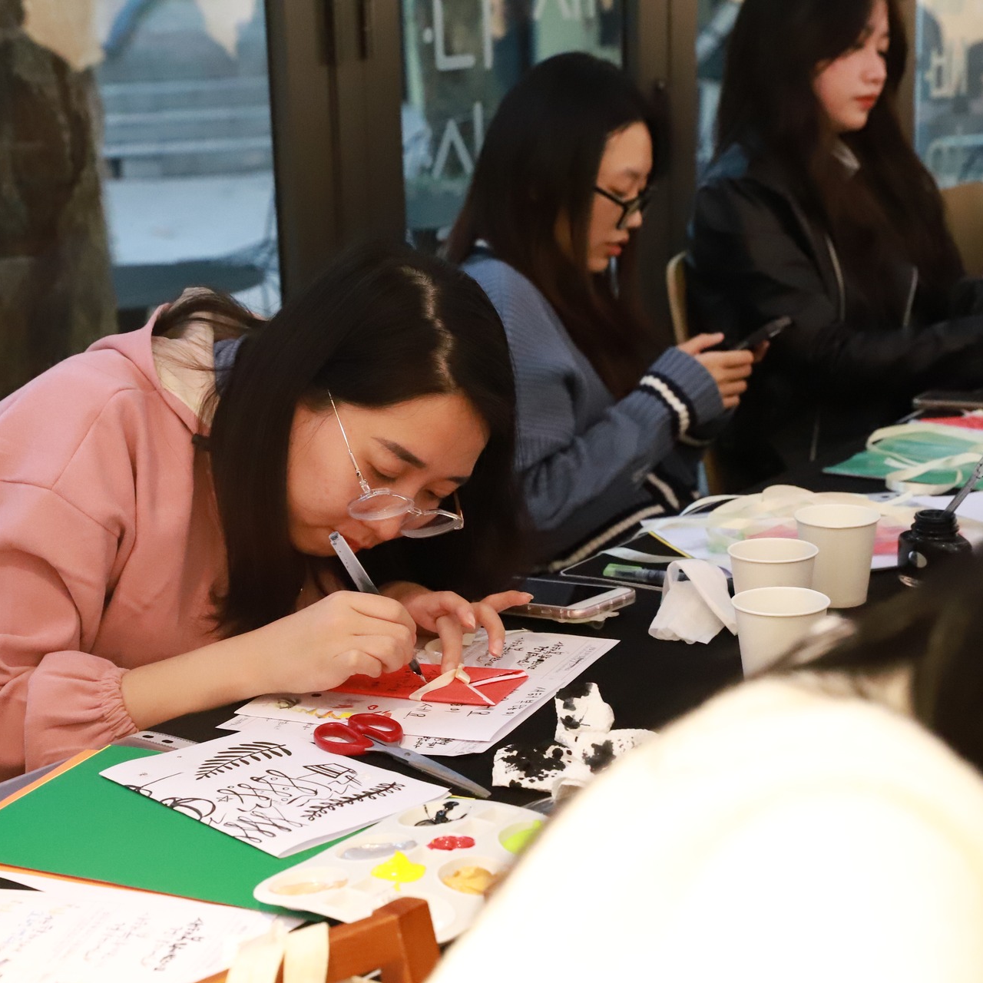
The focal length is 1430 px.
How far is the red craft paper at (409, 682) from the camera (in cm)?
142.6
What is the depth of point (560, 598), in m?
1.613
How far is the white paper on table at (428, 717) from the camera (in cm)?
138.0
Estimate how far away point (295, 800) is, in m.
1.161
